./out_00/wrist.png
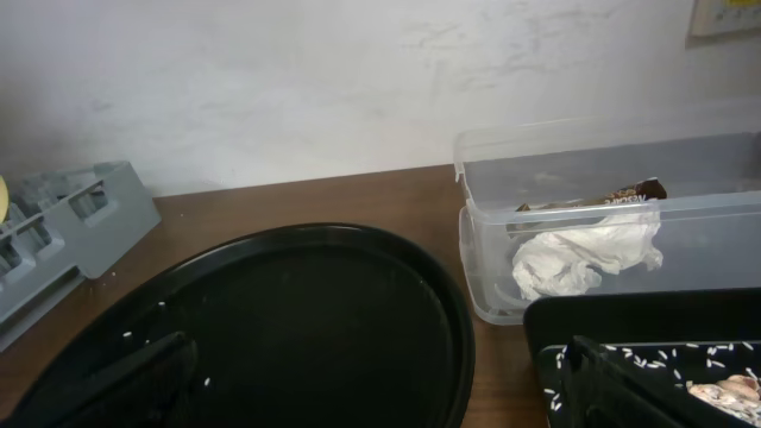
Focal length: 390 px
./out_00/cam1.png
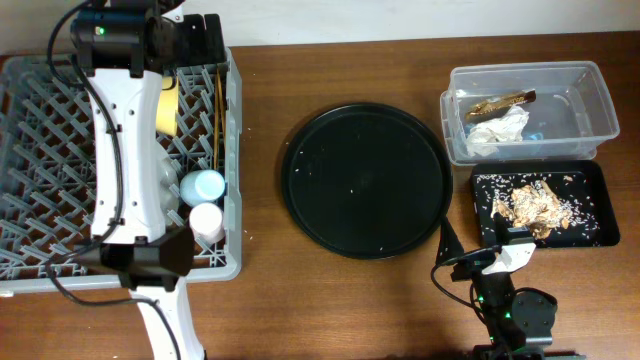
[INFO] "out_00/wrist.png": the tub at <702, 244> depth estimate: 259 millimeters
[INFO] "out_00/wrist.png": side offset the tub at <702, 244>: right 219 millimeters
